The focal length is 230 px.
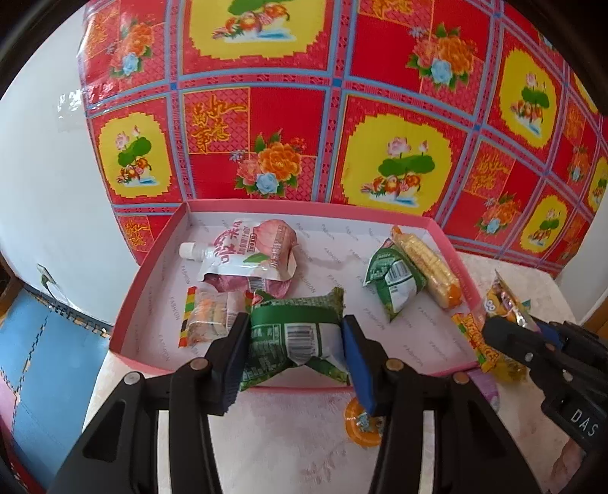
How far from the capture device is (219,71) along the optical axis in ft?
0.471

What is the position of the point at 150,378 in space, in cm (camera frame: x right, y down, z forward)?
(-5.6, 4.7, 6.9)

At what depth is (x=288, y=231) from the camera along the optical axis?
19.7 centimetres

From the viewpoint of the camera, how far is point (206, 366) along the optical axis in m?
0.075

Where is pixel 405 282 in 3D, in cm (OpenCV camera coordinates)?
(8.6, 1.8, 16.6)

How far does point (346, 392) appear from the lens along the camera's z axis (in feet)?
0.411

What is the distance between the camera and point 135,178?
0.220 metres

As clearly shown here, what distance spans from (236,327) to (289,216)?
15.8cm

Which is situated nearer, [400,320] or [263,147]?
[400,320]

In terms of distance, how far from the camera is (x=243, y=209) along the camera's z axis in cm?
23.1

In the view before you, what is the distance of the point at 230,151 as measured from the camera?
7.92 inches

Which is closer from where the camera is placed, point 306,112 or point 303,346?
point 303,346

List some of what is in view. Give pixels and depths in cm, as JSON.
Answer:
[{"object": "orange cake bar", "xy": [429, 266], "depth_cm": 17.2}, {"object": "shallow pink box", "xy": [125, 319], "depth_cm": 12.6}, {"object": "red patterned wall", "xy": [304, 113], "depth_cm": 17.3}, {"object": "peach pouch", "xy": [243, 254], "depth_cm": 16.8}, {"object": "green snack packet", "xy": [292, 326], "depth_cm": 10.0}, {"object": "striped packet", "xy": [207, 317], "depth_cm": 14.0}]

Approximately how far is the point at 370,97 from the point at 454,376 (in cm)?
20.4

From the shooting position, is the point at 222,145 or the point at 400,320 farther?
the point at 222,145

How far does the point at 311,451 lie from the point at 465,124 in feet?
0.968

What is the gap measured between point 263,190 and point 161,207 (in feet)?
0.440

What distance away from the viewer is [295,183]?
223 mm
